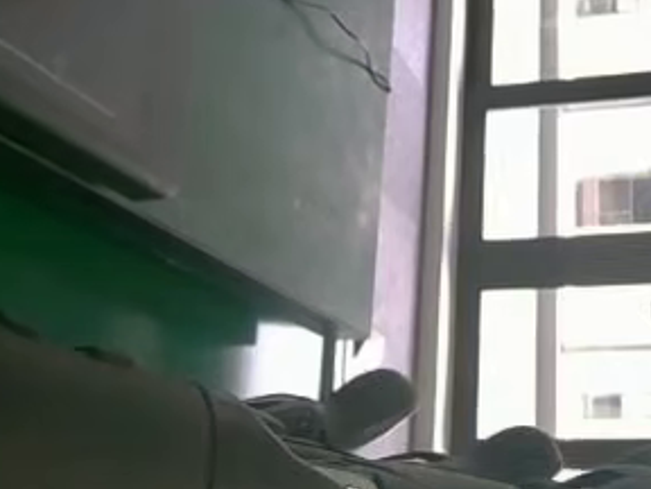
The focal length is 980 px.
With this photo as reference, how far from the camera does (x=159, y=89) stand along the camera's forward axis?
1.620ft

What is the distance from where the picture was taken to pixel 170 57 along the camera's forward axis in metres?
0.500

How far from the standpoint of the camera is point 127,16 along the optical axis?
18.54 inches

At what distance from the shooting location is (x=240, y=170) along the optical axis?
1.943ft
